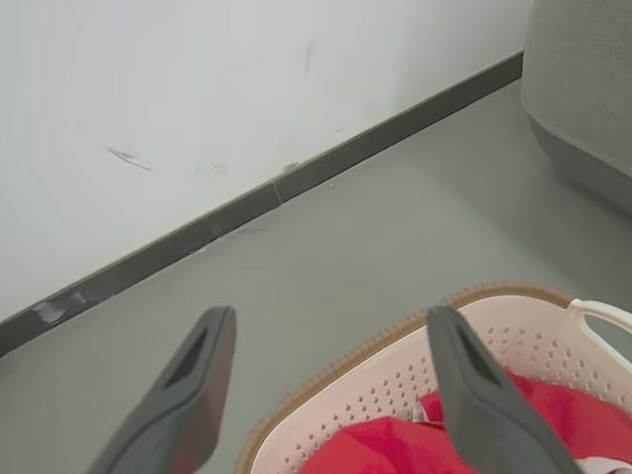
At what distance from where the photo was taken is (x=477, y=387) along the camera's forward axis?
7.4 cm

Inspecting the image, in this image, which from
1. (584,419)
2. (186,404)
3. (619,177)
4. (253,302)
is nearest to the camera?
(186,404)

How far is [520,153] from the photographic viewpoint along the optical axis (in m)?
0.74

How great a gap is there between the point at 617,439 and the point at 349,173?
573mm

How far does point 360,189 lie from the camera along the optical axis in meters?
0.77

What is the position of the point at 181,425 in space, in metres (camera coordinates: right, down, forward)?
(-0.022, 0.030, 0.075)

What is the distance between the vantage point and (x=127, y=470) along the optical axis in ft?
0.21

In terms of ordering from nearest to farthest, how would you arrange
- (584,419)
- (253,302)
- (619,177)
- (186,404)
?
(186,404) → (584,419) → (619,177) → (253,302)

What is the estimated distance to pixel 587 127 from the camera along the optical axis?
0.52 meters

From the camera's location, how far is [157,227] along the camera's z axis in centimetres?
71.4

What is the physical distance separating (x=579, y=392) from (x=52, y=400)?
2.018 feet

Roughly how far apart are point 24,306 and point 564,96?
2.443 ft

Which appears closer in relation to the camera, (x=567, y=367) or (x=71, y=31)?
(x=567, y=367)

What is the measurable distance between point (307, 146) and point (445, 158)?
22.1 cm

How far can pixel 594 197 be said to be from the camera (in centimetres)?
63.9

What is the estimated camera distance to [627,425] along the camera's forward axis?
1.058 ft

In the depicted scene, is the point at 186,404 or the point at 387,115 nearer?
the point at 186,404

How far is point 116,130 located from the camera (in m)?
0.62

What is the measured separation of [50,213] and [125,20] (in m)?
0.26

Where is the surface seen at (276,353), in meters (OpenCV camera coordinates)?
(-0.048, 0.144, 0.584)

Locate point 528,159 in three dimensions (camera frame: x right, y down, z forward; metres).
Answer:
(0.322, -0.118, 0.727)

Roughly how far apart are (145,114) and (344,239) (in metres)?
0.31
